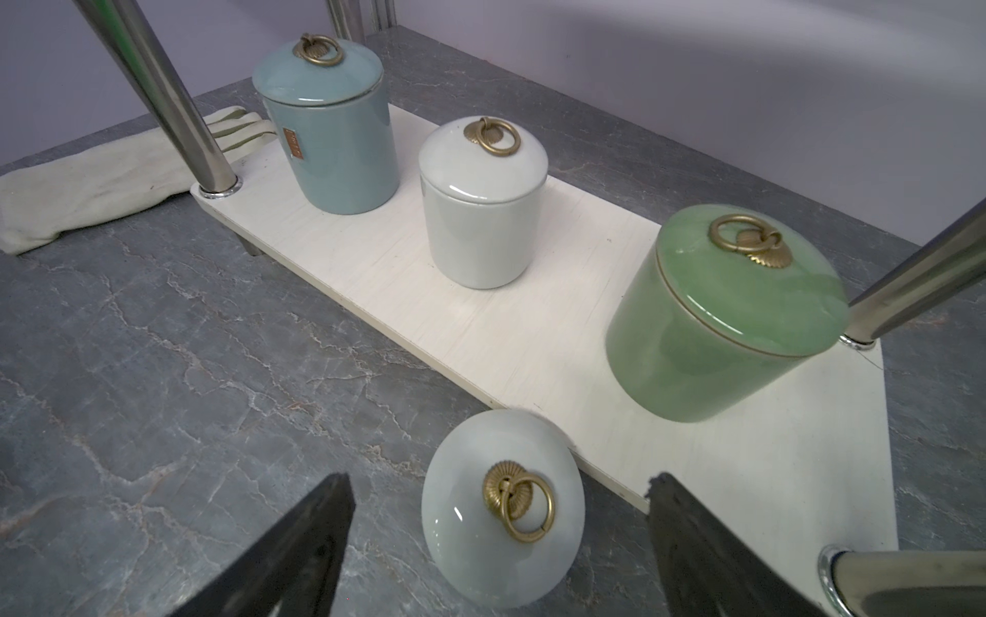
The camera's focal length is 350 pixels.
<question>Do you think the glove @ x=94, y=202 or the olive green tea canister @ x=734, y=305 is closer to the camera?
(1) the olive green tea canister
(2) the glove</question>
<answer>(1) the olive green tea canister</answer>
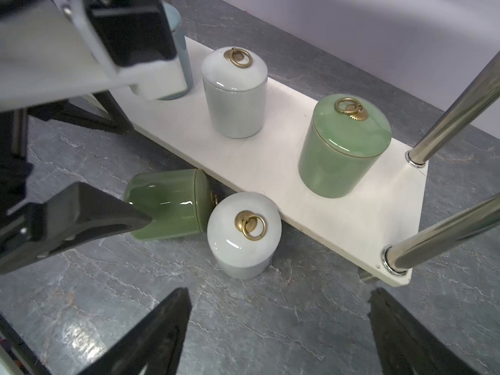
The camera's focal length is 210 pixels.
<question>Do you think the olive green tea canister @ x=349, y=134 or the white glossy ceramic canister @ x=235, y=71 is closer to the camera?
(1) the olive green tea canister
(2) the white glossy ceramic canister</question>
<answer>(1) the olive green tea canister</answer>
